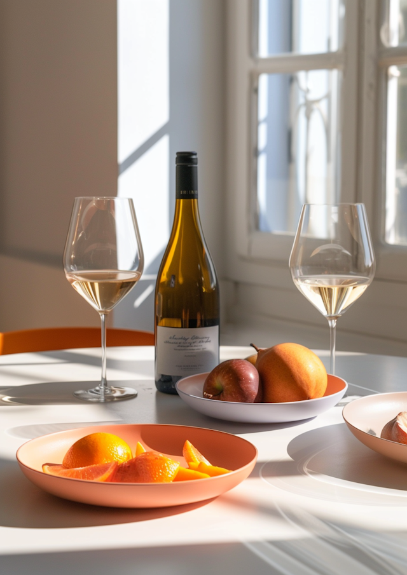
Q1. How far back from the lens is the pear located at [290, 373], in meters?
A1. 1.182

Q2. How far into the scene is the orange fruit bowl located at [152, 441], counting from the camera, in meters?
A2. 1.070

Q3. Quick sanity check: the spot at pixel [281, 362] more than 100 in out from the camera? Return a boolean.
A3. False

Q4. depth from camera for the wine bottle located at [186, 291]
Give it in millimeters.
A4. 1388

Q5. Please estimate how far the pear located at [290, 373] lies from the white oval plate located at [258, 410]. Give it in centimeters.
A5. 6.1

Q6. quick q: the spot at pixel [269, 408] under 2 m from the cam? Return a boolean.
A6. True

